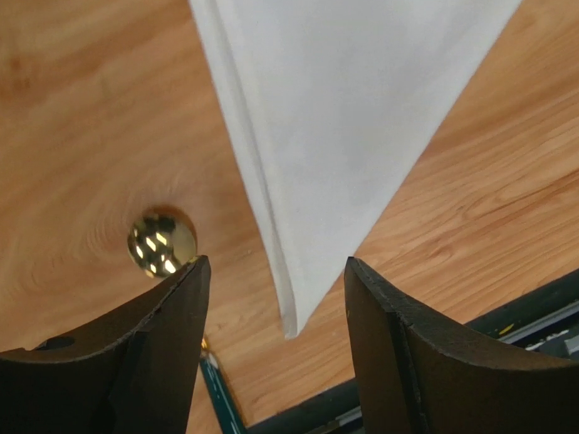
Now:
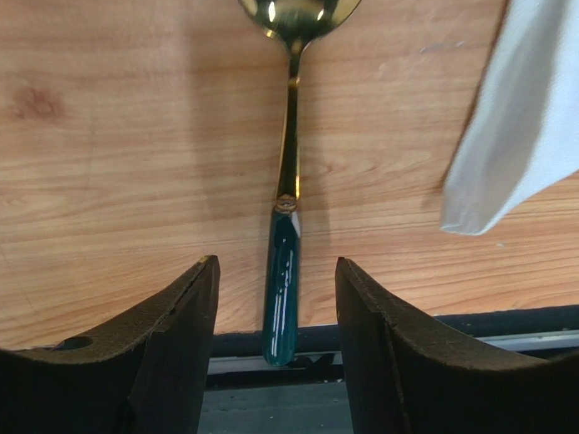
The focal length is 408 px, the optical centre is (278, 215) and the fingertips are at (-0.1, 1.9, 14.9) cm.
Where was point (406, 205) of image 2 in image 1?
[269, 330]
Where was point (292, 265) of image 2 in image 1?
[222, 388]
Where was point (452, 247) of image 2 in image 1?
[307, 344]
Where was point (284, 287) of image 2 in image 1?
[225, 404]
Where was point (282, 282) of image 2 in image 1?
[222, 401]
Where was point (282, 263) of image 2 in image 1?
[215, 390]
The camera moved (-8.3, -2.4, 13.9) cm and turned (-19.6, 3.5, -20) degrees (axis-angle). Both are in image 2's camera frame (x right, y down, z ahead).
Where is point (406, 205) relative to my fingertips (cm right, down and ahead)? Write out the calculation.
Same point in image 1: (269, 330)
Lens distortion: small
With the camera's turn undone = (269, 330) rotated by (19.6, -3.5, 20) degrees = (231, 176)
Disparity in x = 231 - 406 = -175 px
Pixels from centre = 231 - 278 = -47 px
Depth = (focal length * move right - pixels from centre * move ahead) / disparity = (408 * (-8.3) - (-47) * 13.9) / (-175) = (-3386.4 - (-653.3)) / (-175) = -2733.1 / (-175) = 15.6 cm
Right of the camera = (x - centre x) * depth / focal length = (406 - 278) * 15.6 / 408 = 4.9 cm
Down from the camera = (y - centre y) * depth / focal length = (205 - 215) * 15.6 / 408 = -0.4 cm
Offset = (right, down, depth) - fingertips = (4.9, -0.4, 15.6) - (-0.1, 1.9, 14.9) = (5.0, -2.3, 0.7) cm
Between the fingers? no
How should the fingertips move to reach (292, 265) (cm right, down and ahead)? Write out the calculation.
Same point in image 1: (222, 388)
Lens distortion: small
With the camera's turn undone = (222, 388) rotated by (19.6, -3.5, 20) degrees = (172, 212)
Disparity in x = 172 - 292 = -120 px
Pixels from centre = 172 - 278 = -106 px
Depth = (focal length * move right - pixels from centre * move ahead) / disparity = (408 * (-8.3) - (-106) * 13.9) / (-120) = (-3386.4 - (-1473.4)) / (-120) = -1913 / (-120) = 15.9 cm
Right of the camera = (x - centre x) * depth / focal length = (292 - 278) * 15.9 / 408 = 0.5 cm
Down from the camera = (y - centre y) * depth / focal length = (265 - 215) * 15.9 / 408 = 1.9 cm
Offset = (right, down, depth) - fingertips = (0.5, 1.9, 15.9) - (-0.1, 1.9, 14.9) = (0.6, 0.0, 1.0) cm
Between the fingers? maybe
